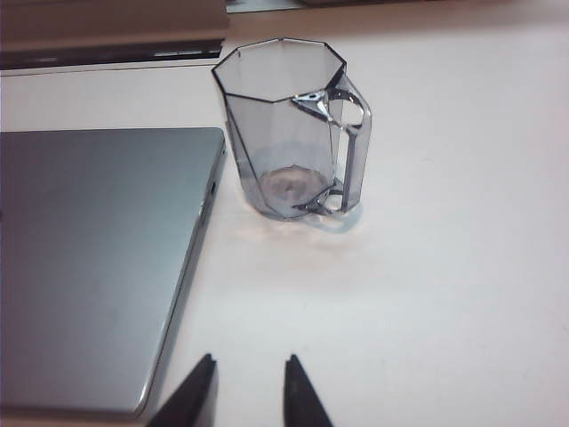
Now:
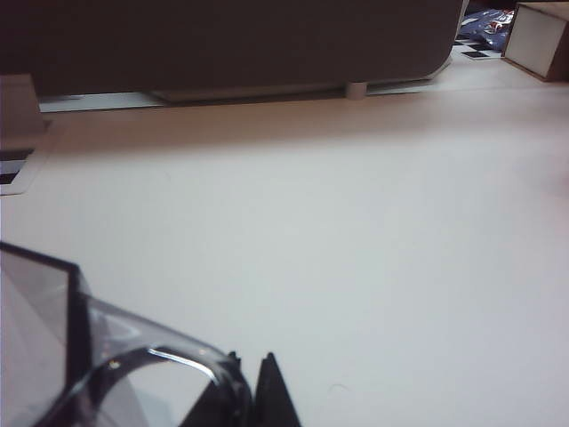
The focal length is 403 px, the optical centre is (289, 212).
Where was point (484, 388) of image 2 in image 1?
[512, 168]
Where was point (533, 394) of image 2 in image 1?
[543, 173]
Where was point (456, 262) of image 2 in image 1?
[515, 111]
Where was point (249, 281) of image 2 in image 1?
[374, 115]
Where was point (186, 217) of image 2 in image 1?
hidden
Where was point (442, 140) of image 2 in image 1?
[529, 35]
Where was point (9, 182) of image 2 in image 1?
[217, 57]
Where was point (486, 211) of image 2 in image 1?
[549, 83]
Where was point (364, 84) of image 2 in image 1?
out of view
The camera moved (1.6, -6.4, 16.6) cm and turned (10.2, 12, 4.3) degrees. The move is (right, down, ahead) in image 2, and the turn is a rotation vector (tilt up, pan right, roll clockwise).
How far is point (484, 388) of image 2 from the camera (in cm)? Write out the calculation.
In image 1: (512, 168)
Lens distortion: small
Corrected for the turn = (512, 168) rotated by (-10.2, -12, -4.3) degrees = (410, 229)
Parallax in y = 229 - 388 = -159 px
Pixels from centre = 229 - 212 = 17 px
Depth = (focal length * move down - pixels from centre * move ahead) / parallax = (403 * (-6.4) - 17 * 16.6) / (-159) = (-2579.2 - 282.2) / (-159) = -2861.4 / (-159) = 18.0 cm
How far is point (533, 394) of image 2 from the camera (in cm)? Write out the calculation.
In image 1: (543, 173)
Lens distortion: small
Corrected for the turn = (543, 173) rotated by (-10.2, -12, -4.3) degrees = (436, 231)
Parallax in y = 231 - 394 = -163 px
Pixels from centre = 231 - 212 = 19 px
Depth = (focal length * move down - pixels from centre * move ahead) / parallax = (403 * (-6.4) - 19 * 16.6) / (-163) = (-2579.2 - 315.4) / (-163) = -2894.6 / (-163) = 17.8 cm
